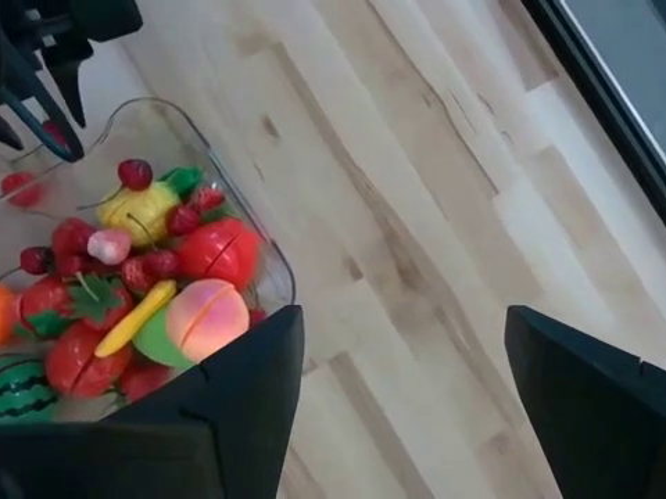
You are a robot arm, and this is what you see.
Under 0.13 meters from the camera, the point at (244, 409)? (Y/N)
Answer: Y
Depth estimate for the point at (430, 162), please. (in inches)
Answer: 15.9 inches
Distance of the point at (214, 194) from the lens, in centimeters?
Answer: 36.6 centimeters
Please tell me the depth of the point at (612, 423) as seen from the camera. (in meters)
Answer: 0.067 meters
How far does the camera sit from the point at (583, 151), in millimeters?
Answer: 409 millimeters
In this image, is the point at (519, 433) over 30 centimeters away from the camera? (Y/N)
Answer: Y
